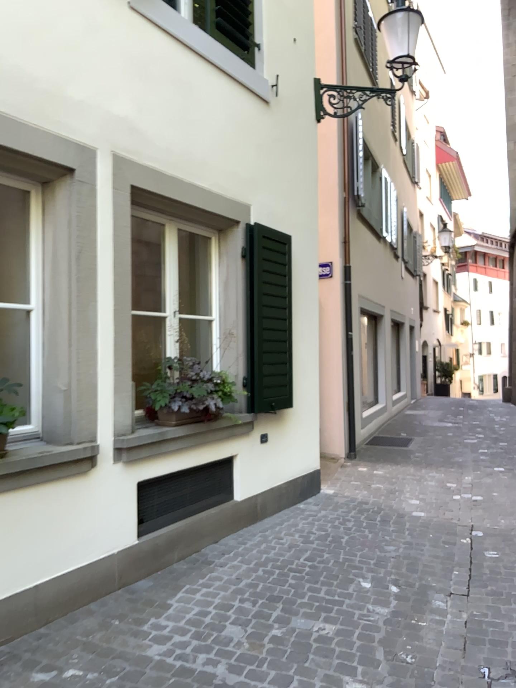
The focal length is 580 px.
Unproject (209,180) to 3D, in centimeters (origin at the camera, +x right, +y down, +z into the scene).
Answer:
(-36, -119, 424)

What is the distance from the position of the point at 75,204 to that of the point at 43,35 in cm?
86

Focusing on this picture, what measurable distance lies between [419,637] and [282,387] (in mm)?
2313

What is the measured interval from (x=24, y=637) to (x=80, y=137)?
2618 millimetres

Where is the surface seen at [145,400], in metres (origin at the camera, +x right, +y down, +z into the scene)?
(-0.75, 0.39, 3.83)

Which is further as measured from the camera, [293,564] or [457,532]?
[457,532]

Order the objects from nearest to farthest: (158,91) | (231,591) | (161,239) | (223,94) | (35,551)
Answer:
(35,551)
(231,591)
(158,91)
(161,239)
(223,94)

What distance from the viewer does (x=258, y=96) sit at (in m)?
4.84

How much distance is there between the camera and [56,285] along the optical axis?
3.19 meters

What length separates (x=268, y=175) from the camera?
16.3ft

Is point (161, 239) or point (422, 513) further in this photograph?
point (422, 513)

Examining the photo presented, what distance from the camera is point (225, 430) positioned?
422 centimetres

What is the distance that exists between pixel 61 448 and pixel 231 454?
1.62 m

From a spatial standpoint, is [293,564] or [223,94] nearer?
[293,564]

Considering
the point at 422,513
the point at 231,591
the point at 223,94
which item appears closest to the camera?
the point at 231,591

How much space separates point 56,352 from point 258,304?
184cm

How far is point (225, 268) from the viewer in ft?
15.1

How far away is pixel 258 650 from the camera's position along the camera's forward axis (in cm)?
276

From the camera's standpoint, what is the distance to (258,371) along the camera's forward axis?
4594 mm

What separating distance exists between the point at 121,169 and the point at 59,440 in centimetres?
164

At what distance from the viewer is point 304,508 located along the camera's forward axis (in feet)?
16.3

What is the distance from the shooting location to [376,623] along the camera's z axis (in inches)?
121

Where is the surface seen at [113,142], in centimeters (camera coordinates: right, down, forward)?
(-86, -118, 342)
